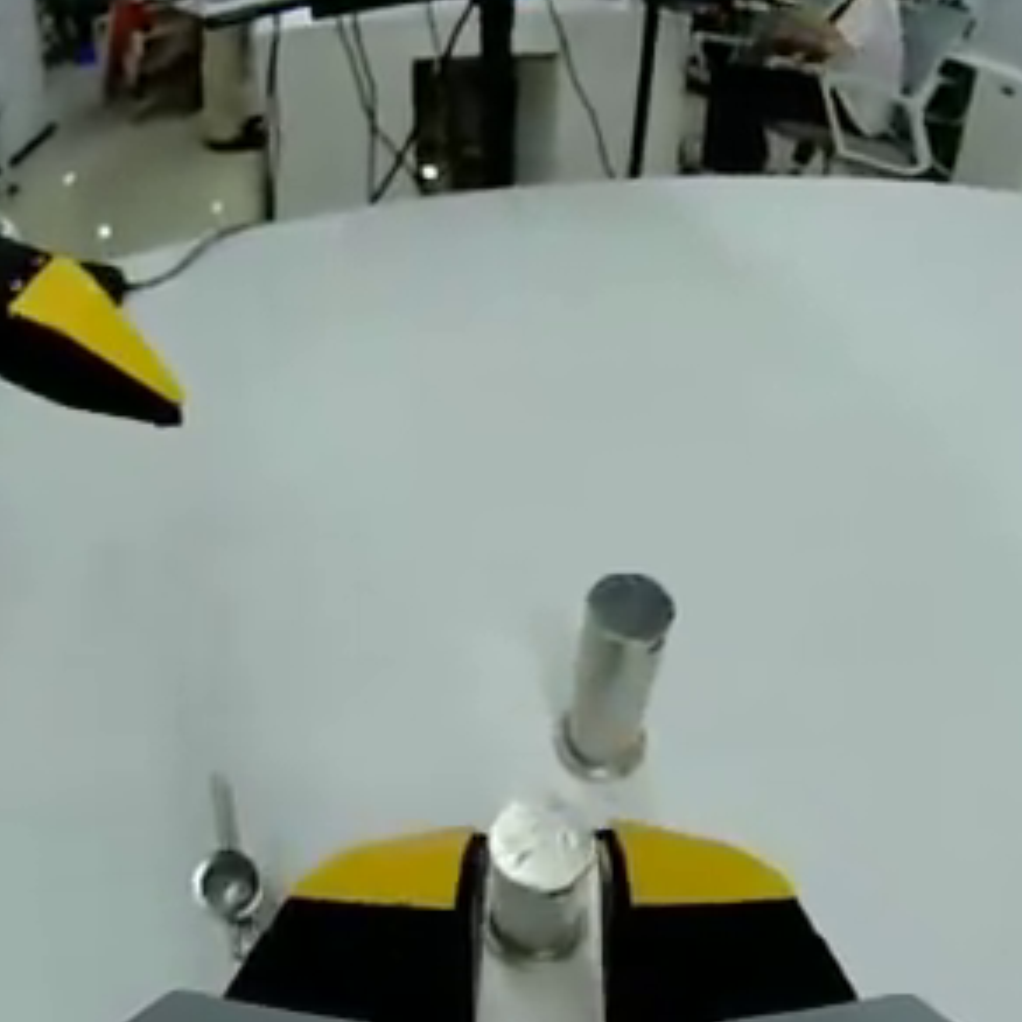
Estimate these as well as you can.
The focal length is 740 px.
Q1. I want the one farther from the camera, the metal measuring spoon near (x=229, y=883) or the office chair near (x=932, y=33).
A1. office chair

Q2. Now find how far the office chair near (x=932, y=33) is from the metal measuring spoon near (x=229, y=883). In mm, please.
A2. 2594

